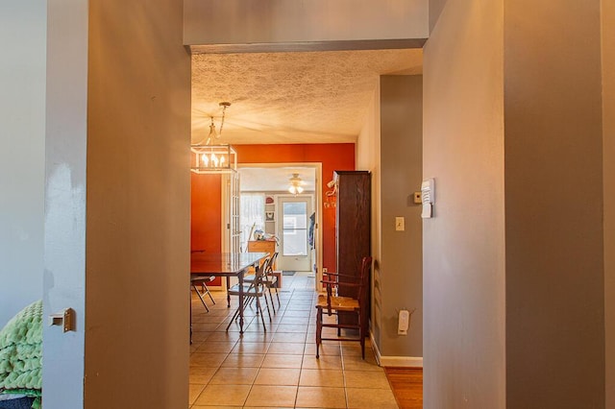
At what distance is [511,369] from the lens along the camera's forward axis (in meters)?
0.95

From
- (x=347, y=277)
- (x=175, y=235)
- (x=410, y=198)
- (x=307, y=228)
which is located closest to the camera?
(x=175, y=235)

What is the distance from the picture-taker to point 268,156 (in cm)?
541

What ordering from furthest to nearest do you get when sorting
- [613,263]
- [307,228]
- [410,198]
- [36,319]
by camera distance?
[307,228] → [410,198] → [36,319] → [613,263]

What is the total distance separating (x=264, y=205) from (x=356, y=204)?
571 centimetres

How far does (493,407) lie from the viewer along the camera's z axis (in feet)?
3.33

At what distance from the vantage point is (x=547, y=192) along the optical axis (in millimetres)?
958

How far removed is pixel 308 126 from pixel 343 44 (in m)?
2.75

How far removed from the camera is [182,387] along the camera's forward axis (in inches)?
68.0

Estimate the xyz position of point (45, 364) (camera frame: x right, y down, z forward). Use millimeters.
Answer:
(-788, 481, 1021)

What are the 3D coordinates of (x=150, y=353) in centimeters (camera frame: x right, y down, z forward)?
(-65, 62, 141)

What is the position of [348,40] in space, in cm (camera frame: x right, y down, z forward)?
(20, -81, 167)

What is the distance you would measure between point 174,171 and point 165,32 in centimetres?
63

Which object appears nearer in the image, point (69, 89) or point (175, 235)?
point (69, 89)

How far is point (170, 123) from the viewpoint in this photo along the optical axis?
161 cm

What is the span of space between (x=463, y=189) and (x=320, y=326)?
7.27 ft

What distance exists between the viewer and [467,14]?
119 centimetres

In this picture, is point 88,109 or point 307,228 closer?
point 88,109

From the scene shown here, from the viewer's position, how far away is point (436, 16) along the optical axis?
60.4 inches

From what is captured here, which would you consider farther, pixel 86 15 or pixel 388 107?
pixel 388 107

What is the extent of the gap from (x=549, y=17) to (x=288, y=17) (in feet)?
3.74

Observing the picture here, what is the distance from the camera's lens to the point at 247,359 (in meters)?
2.93

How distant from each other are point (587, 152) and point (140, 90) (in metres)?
1.52
